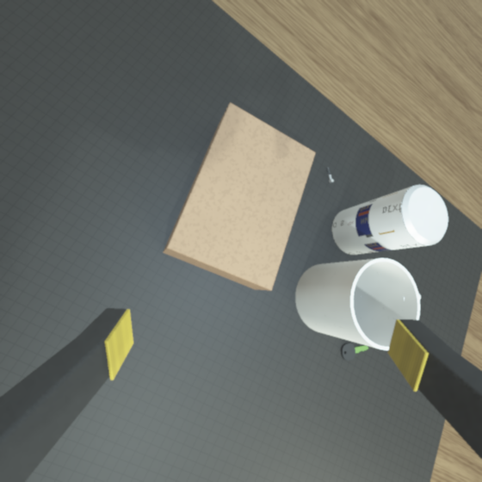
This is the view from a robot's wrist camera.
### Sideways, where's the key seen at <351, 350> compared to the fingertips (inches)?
Right by 5.5 inches.

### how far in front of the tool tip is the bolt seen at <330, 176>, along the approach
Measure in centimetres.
32.4 centimetres.

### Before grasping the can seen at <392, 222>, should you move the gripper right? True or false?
True.

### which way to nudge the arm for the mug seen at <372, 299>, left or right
Right.

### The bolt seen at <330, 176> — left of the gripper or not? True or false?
False.

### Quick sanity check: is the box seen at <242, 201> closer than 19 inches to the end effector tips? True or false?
True.

